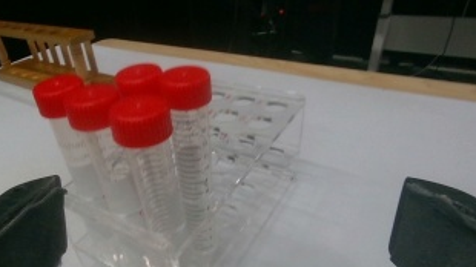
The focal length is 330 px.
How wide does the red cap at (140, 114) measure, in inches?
0.8 in
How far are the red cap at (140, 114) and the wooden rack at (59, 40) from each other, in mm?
334 mm
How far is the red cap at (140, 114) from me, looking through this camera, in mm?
113 mm
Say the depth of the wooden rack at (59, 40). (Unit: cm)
38.7 cm
